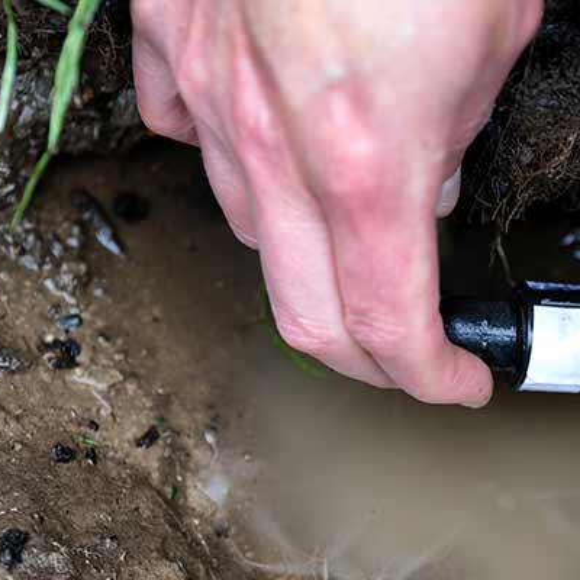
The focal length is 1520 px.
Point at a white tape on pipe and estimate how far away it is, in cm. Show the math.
Location: (560, 350)
Endpoints: (548, 392), (573, 308)
Apparent span = sqrt((573 - 548)^2 + (392 - 308)^2) = 88 px
Actual span ≈ 2.5 cm
Depth = focal length * actual span / apparent span = 1520 * 2.5 / 88 = 43.2 cm
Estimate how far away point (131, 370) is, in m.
0.489
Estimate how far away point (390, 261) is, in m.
0.362
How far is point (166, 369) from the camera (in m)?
0.495
